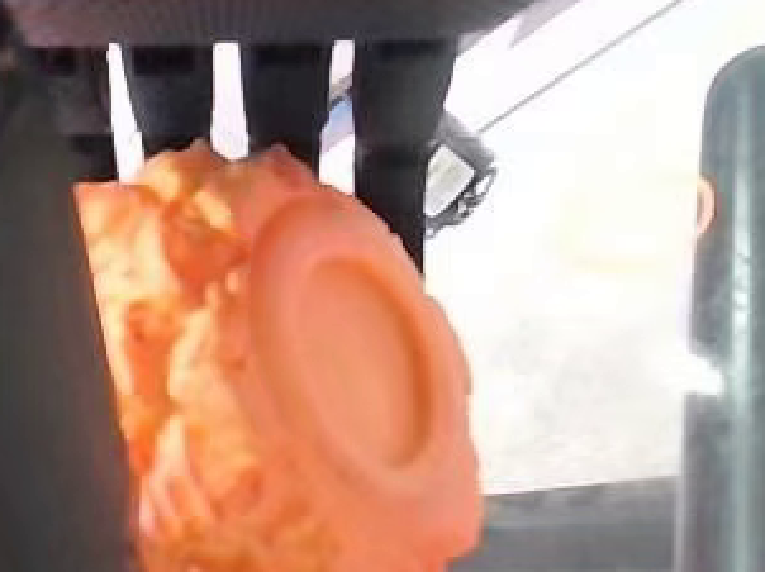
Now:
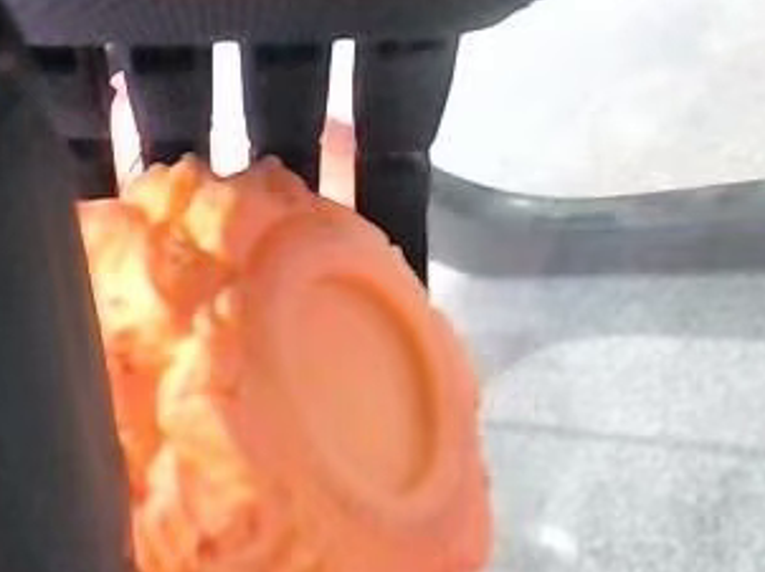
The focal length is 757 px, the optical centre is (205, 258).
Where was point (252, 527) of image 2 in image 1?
moved
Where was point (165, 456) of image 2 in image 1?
moved
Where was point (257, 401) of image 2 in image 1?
moved
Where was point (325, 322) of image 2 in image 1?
moved
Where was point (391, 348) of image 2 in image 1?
moved
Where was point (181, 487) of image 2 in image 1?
moved
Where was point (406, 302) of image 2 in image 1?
moved
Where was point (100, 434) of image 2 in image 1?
on the gripper
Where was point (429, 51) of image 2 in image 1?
on the gripper
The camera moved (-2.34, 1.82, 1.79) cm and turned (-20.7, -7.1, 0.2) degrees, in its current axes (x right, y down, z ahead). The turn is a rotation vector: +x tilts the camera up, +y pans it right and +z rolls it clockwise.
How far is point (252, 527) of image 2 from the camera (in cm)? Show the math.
Same point in image 1: it moved, so can't triangulate
Depth: about 8.7 cm
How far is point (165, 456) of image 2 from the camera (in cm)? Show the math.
Same point in image 1: it moved, so can't triangulate
Depth: about 8.8 cm
